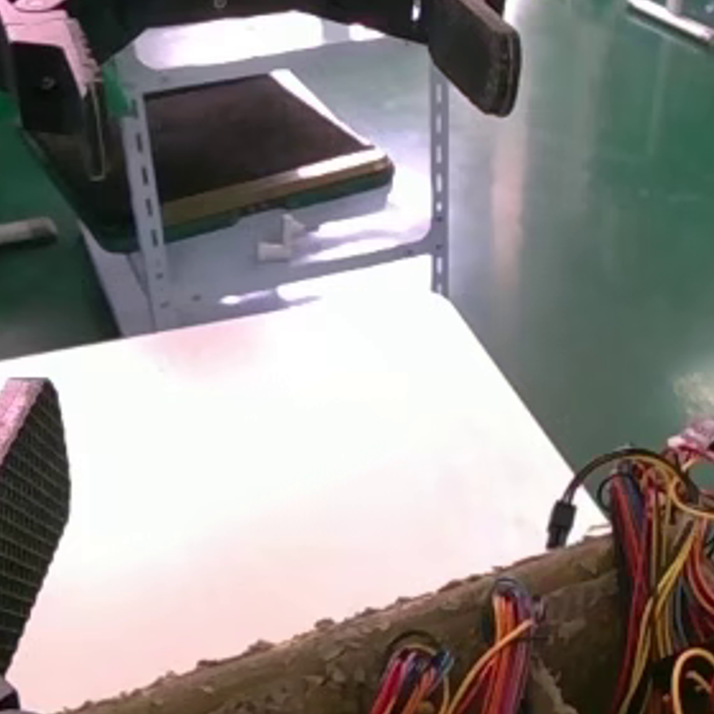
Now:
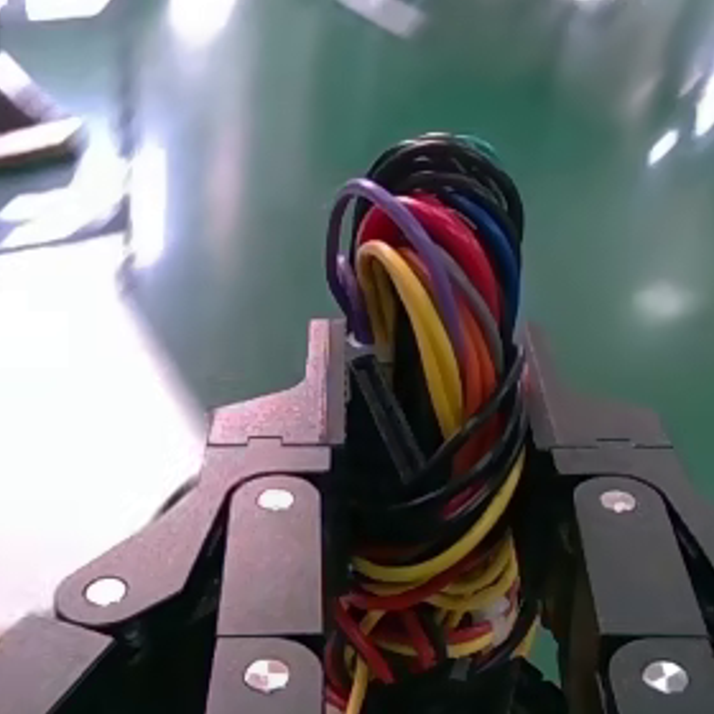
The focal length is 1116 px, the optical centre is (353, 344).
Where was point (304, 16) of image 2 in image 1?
[593, 31]
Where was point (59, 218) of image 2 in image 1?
[377, 237]
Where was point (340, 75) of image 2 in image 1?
[633, 87]
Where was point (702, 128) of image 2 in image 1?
out of view
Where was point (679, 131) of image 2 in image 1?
out of view
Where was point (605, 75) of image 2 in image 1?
out of view
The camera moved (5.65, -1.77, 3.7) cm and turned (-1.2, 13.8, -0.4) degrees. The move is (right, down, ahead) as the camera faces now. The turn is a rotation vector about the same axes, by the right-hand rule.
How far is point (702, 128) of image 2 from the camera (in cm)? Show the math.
Match in image 1: out of view, so can't triangulate
Estimated depth ~ 310.5 cm
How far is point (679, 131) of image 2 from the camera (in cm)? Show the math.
Match in image 1: out of view, so can't triangulate
Estimated depth ~ 306.2 cm
